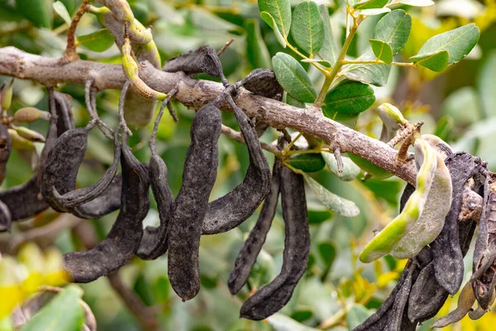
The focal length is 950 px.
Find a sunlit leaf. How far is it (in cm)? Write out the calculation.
Pixel: (331, 199)
Opposite edges: (303, 176), (355, 215)
Span in pixels = √((355 - 303)² + (215 - 176)²) = 65 px
Actual span ≈ 5.0 cm
Depth = focal length · actual span / span in pixels = 950 · 5.0 / 65 = 73.1 cm
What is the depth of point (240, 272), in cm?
73.1
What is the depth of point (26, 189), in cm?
80.9
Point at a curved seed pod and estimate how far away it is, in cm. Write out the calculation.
Pixel: (193, 203)
Opposite edges: (179, 295), (209, 103)
Span in pixels = √((209 - 179)² + (295 - 103)²) = 194 px
Actual span ≈ 12.9 cm
Depth = focal length · actual span / span in pixels = 950 · 12.9 / 194 = 63.2 cm
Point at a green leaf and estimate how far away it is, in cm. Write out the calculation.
Pixel: (450, 45)
Opposite edges: (412, 60), (479, 32)
Span in pixels = √((479 - 412)² + (60 - 32)²) = 73 px
Actual span ≈ 5.2 cm
Depth = focal length · actual span / span in pixels = 950 · 5.2 / 73 = 67.7 cm
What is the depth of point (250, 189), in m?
0.655
